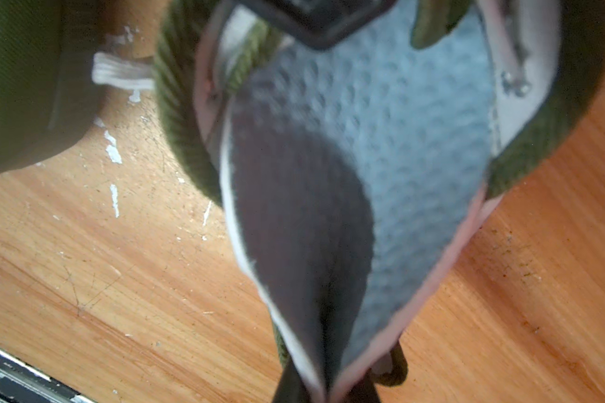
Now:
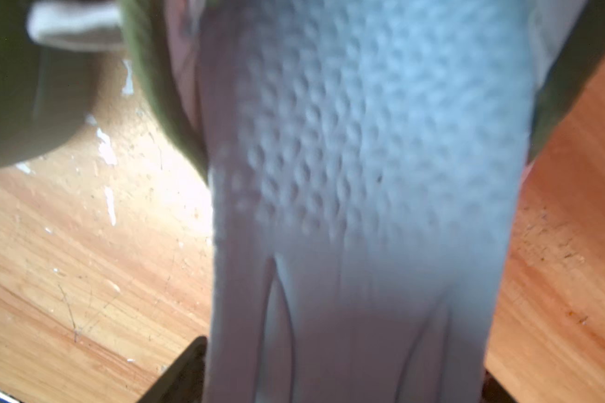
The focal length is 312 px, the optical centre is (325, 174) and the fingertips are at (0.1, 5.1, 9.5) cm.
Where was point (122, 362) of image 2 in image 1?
[121, 336]
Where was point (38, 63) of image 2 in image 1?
[56, 79]
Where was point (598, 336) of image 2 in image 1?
[547, 344]
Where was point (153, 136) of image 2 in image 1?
[157, 141]
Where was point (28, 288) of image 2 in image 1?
[36, 267]
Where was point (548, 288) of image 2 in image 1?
[507, 300]
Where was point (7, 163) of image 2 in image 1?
[24, 165]
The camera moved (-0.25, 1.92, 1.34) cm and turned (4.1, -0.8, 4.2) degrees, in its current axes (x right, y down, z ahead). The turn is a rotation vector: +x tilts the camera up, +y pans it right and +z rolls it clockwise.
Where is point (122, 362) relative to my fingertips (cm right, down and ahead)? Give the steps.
In image 1: (121, 336)
Lens distortion: small
Without the rotation = (121, 336) rotated by (-4.1, 0.8, -4.2) degrees = (132, 379)
Parallax in y = 379 - 362 = 17 px
Pixels from centre = 379 - 174 = 205 px
Depth = (focal length * move down - pixels from centre * move ahead) / parallax = (312 * 1.92 - 205 * 1.34) / 17 = (599.04 - 274.7) / 17 = 324.34 / 17 = 19.1 cm
Right of the camera ~ -12.4 cm
Down from the camera ~ 10.8 cm
Offset = (right, down, depth) - fingertips = (-12.4, 10.8, 19.1) - (0.1, 5.1, 9.5) = (-12.5, 5.7, 9.6) cm
If I closed now, would that point be between the fingertips? no
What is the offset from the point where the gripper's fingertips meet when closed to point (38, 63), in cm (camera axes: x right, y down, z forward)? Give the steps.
In image 1: (56, 79)
Lens distortion: small
Without the rotation = (56, 79) rotated by (-4.1, 0.8, -4.2) degrees = (63, 123)
Parallax in y = 123 - 63 = 60 px
Pixels from centre = 123 - 174 = -51 px
Depth = (focal length * move down - pixels from centre * move ahead) / parallax = (312 * 1.92 - (-51) * 1.34) / 60 = (599.04 - (-68.34)) / 60 = 667.38 / 60 = 11.1 cm
Right of the camera ~ -10.2 cm
Down from the camera ~ -3.7 cm
Offset = (right, down, depth) - fingertips = (-10.2, -3.7, 11.1) - (0.1, 5.1, 9.5) = (-10.3, -8.8, 1.6) cm
If I closed now, would that point be between the fingertips? no
